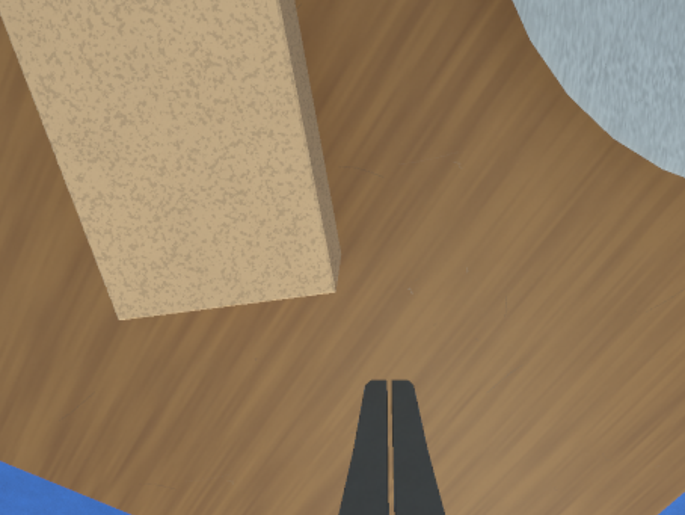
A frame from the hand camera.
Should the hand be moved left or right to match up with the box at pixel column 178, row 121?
left

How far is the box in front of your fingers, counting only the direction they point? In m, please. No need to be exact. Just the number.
0.06

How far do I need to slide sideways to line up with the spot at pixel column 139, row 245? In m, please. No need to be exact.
0.08 to the left

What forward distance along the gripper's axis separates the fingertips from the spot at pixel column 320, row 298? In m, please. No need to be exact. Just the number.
0.09

